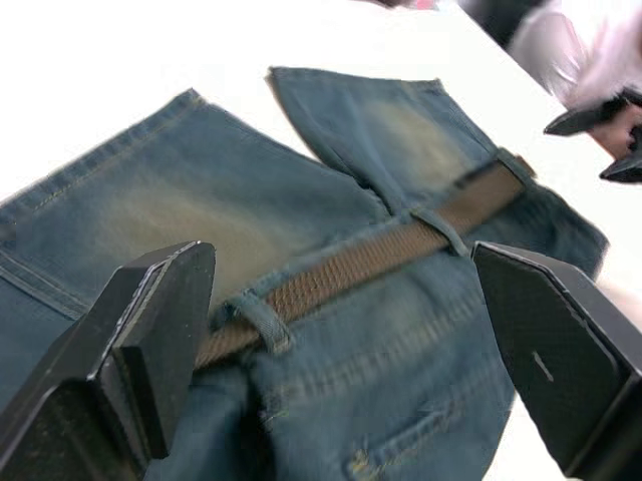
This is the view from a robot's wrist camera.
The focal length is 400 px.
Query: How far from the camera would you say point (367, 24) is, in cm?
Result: 53.2
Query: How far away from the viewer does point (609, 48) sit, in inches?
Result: 32.6
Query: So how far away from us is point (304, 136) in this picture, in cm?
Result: 34.6
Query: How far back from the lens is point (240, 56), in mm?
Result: 381
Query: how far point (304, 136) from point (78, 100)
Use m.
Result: 0.173
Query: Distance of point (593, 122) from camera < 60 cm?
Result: Yes
